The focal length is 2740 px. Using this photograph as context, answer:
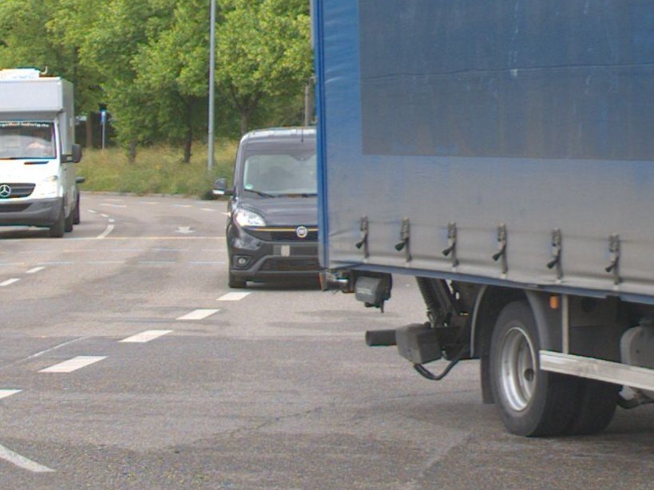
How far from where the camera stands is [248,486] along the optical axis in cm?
1328

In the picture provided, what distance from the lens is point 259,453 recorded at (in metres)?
15.0

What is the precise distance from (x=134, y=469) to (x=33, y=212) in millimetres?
34268

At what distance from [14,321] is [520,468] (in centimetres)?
1334

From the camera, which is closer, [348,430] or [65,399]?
[348,430]

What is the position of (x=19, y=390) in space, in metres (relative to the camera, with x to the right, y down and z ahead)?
(-2.14, 1.01, 19.09)

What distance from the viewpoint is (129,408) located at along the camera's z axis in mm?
17767

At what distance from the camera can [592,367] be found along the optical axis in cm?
1441

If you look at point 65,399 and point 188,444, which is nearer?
point 188,444

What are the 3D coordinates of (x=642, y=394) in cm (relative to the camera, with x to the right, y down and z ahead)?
(159, 75, 1382)

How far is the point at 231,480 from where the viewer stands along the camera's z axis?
45.0 feet

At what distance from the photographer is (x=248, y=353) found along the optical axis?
2247cm

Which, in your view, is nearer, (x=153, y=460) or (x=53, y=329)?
(x=153, y=460)

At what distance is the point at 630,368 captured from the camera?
14.2m

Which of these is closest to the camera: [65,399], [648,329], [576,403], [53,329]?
[648,329]

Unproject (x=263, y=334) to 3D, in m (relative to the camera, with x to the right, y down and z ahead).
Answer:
(-0.56, 0.80, 24.44)

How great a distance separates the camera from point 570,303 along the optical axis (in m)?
15.2

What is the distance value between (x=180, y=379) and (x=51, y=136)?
3116 cm

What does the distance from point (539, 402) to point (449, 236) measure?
119 centimetres

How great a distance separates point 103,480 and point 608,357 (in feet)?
9.67

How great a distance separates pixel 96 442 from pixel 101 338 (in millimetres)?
8925

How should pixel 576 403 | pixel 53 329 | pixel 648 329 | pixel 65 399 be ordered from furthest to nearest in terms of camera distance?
pixel 53 329 → pixel 65 399 → pixel 576 403 → pixel 648 329

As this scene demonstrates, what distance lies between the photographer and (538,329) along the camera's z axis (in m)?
15.1
